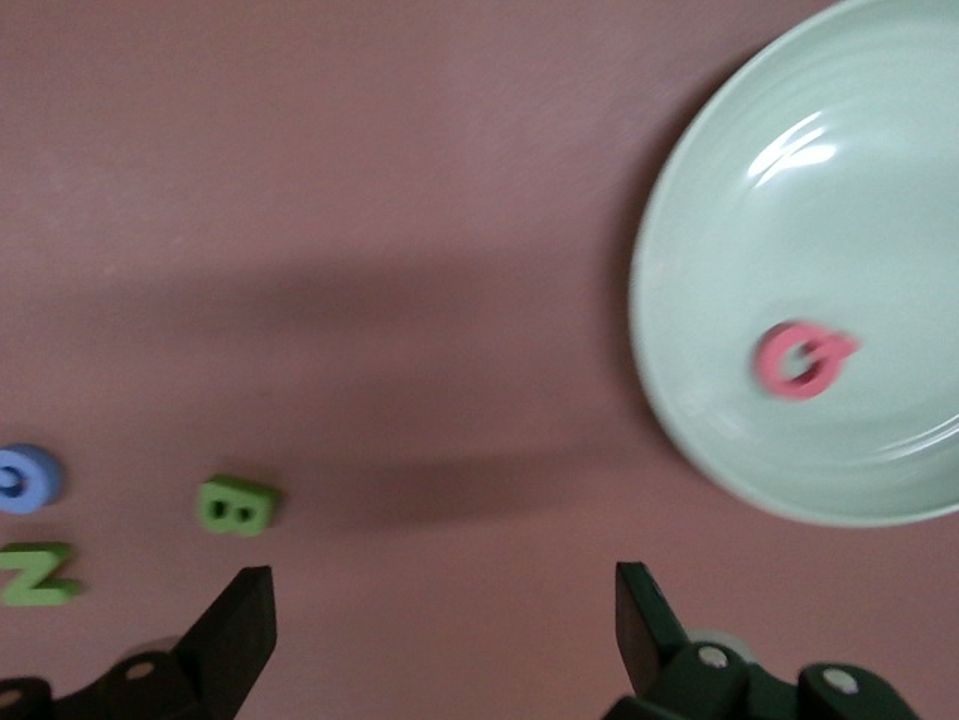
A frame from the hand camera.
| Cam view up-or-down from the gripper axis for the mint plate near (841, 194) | Up. |
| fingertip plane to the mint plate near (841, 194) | 7 cm. |
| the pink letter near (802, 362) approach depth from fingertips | 8 cm. |
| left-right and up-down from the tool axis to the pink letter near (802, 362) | Right by 14 cm, then up by 5 cm. |
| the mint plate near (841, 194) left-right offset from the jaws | Right by 15 cm. |
